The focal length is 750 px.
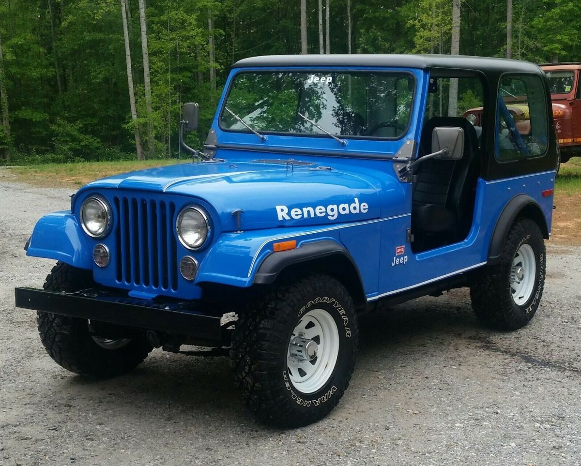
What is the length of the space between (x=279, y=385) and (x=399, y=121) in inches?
79.1

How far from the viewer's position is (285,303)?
3.83 metres

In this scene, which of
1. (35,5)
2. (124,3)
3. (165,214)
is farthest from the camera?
(35,5)

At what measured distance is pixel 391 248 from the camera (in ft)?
15.3

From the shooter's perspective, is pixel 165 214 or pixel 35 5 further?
pixel 35 5

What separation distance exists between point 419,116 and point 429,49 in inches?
1358

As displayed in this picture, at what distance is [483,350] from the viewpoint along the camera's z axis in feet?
18.1

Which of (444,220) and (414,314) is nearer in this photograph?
(444,220)

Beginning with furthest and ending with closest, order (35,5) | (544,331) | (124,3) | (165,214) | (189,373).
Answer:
(35,5)
(124,3)
(544,331)
(189,373)
(165,214)

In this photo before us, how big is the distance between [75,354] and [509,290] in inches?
129

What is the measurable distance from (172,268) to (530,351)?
9.63 ft

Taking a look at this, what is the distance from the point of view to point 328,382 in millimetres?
4152

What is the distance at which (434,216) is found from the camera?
551 centimetres

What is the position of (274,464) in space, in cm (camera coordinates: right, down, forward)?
(-8, 112, 360)

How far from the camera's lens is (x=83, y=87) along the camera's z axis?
141 ft

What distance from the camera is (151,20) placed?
37.0 meters

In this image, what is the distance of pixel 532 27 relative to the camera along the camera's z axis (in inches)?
1452

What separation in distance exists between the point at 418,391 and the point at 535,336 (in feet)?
5.52

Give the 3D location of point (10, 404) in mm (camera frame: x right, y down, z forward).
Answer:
(-1659, 1015, 4422)

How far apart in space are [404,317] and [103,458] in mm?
3414

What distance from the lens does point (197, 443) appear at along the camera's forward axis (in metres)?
3.85

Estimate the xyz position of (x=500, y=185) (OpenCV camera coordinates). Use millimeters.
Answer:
(1596, -364, 5664)
